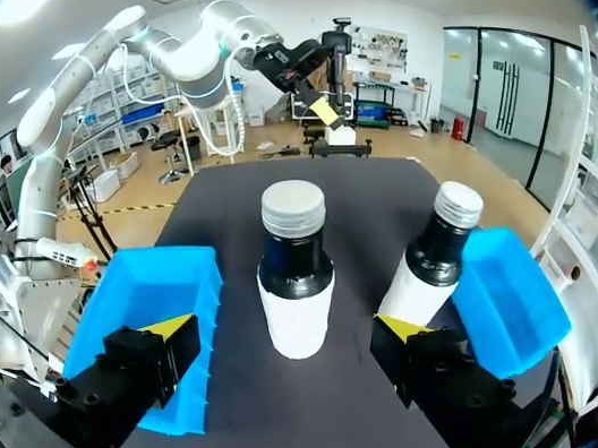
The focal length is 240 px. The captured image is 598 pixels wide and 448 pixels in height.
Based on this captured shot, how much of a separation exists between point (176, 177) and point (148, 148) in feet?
5.438

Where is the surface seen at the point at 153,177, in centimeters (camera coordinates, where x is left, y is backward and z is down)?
(166.7, -235.9, -56.1)

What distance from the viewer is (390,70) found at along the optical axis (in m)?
3.536

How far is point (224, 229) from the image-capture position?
1.416 ft

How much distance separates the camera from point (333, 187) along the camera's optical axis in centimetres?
54.7

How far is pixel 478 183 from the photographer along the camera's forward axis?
2215 mm

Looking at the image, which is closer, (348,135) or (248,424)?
(248,424)

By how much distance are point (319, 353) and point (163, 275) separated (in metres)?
0.247

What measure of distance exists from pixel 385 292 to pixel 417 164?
1.691 ft

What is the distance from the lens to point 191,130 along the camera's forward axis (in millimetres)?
3667

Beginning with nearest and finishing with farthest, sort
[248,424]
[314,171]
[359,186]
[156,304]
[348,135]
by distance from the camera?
1. [248,424]
2. [156,304]
3. [359,186]
4. [314,171]
5. [348,135]

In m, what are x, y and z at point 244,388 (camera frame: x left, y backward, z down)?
(0.061, -0.215, 0.182)

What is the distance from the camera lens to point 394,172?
2.026 feet

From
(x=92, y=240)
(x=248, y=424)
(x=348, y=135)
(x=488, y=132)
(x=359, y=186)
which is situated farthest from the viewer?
(x=488, y=132)

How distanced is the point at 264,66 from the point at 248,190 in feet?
0.928

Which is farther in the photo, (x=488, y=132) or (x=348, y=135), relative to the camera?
(x=488, y=132)

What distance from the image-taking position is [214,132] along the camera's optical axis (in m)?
3.160

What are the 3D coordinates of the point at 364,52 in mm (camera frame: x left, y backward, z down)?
(-1152, -3333, -3058)

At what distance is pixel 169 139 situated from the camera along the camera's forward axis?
2110 mm

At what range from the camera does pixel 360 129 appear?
3.457 meters

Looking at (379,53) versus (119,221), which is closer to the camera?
(119,221)

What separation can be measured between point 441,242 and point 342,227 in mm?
267

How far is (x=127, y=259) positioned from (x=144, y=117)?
13.823ft
